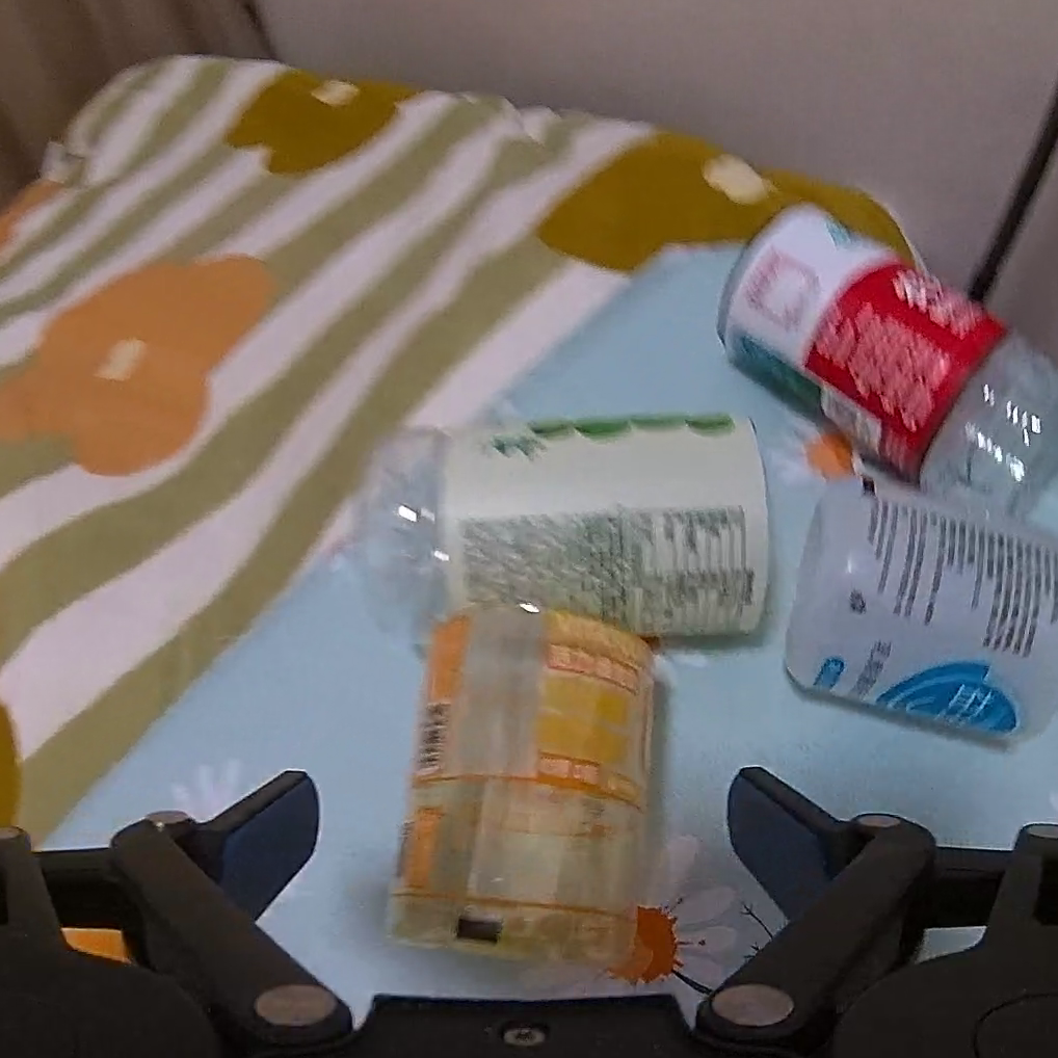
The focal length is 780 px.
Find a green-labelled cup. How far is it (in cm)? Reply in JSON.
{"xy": [604, 531], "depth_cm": 19.1}
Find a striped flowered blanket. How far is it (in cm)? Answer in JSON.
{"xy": [126, 354], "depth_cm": 60.7}
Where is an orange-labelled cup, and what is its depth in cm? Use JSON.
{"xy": [531, 781], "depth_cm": 16.4}
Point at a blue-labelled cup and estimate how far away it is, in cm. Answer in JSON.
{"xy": [936, 614], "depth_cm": 17.1}
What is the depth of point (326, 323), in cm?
57.6
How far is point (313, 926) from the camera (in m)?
0.209
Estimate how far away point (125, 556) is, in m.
0.488
